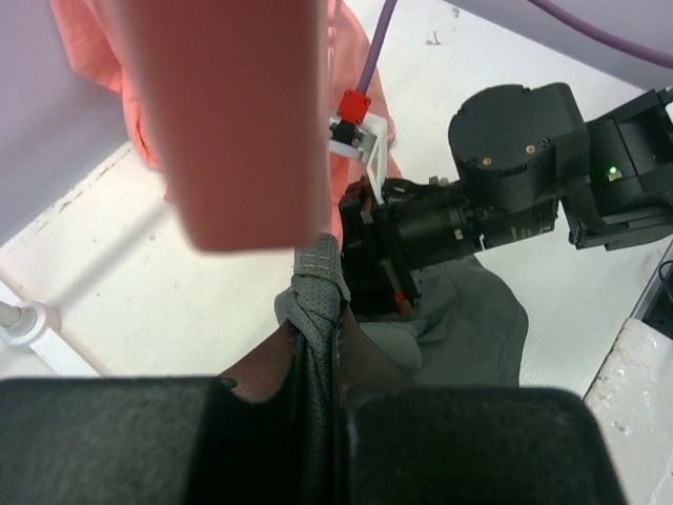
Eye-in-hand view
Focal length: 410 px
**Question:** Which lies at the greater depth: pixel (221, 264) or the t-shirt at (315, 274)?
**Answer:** Pixel (221, 264).

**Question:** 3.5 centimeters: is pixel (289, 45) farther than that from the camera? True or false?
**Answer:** True

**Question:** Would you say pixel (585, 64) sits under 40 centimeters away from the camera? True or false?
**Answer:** False

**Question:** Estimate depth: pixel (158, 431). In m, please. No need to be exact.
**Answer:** Pixel (158, 431) sits about 0.03 meters away.

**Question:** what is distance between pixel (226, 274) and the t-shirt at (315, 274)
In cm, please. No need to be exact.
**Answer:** About 45 centimeters, straight-line.

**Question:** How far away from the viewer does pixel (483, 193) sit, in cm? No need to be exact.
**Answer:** Looks like 24 centimeters.

